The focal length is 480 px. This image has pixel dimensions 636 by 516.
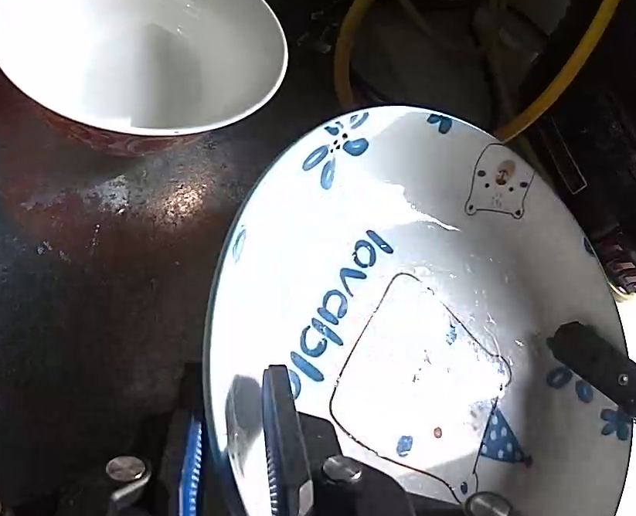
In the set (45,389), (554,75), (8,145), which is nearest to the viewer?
(45,389)

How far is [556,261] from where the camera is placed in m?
0.193

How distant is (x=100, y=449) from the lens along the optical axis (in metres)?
0.134

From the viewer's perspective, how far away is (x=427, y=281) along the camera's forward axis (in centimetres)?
17.7

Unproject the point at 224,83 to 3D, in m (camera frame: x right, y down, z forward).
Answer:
(-0.037, -0.072, 0.183)

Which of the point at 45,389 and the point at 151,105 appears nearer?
the point at 45,389

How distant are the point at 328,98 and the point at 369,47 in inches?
2.19

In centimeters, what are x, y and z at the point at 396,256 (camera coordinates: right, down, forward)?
(2.9, 0.0, 17.2)

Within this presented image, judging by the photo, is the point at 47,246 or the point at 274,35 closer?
the point at 47,246

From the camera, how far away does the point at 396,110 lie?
0.515 feet

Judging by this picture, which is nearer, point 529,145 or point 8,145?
point 8,145

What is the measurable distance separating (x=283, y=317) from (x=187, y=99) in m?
0.108

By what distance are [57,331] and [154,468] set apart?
0.089 metres

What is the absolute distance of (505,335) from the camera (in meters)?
0.188

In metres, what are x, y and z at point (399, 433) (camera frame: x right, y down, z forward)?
(0.028, 0.058, 0.149)

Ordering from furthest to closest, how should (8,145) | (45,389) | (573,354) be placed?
(573,354) → (8,145) → (45,389)

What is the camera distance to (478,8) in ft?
1.245

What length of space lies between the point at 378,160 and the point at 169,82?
0.098 meters

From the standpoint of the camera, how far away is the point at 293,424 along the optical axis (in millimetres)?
92

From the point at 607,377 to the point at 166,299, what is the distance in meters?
0.182

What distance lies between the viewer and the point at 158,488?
7.1 cm

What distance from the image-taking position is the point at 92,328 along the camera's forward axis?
148mm

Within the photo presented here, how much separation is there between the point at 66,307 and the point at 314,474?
110 mm
